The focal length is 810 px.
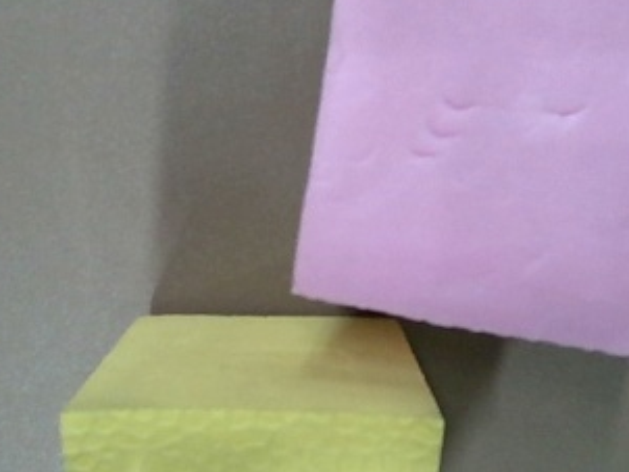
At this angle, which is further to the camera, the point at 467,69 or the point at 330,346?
the point at 330,346

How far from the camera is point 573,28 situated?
11.8 cm

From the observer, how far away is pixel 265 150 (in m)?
0.18

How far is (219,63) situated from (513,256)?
8.4 centimetres

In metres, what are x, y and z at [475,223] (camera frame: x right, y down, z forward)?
(0.025, -0.002, 0.123)

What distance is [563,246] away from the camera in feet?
0.40

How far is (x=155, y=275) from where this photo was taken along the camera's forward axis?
0.18 meters

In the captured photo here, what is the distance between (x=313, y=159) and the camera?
12.5 cm

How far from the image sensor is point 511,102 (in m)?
0.12

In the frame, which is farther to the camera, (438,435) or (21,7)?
(21,7)

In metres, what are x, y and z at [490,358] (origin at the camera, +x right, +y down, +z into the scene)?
(0.041, 0.028, 0.186)

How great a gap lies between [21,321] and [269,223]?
63 millimetres

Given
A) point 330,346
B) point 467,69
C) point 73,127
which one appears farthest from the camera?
point 73,127

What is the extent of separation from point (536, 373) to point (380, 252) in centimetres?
7.9

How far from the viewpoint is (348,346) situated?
0.523 feet

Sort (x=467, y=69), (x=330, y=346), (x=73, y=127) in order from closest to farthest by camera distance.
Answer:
(x=467, y=69) → (x=330, y=346) → (x=73, y=127)

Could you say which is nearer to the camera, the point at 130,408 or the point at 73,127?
the point at 130,408

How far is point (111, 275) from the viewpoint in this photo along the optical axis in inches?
7.29

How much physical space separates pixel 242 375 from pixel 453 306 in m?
0.04

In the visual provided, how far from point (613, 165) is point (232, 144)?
87mm

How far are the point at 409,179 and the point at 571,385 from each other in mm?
89

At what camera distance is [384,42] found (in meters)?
0.12

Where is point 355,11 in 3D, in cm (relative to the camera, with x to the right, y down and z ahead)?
(0.6, -3.3, 12.1)
